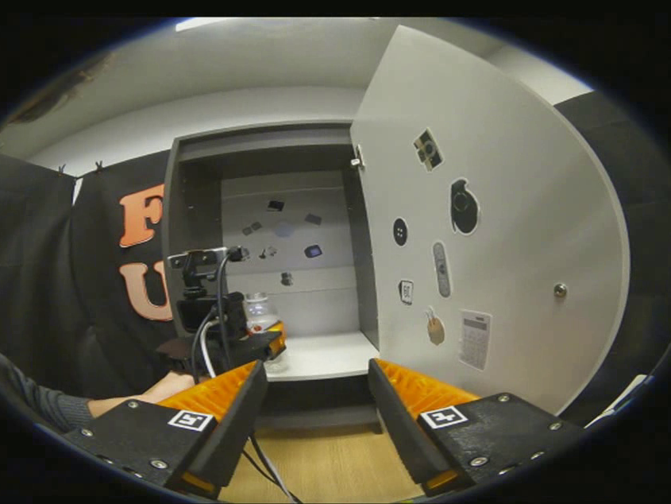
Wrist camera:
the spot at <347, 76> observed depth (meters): 1.740
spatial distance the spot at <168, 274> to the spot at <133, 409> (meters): 0.393
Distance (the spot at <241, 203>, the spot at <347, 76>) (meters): 1.931
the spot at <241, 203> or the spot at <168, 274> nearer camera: spot at <168, 274>
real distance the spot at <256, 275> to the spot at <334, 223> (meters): 0.307
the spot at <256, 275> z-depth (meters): 0.749
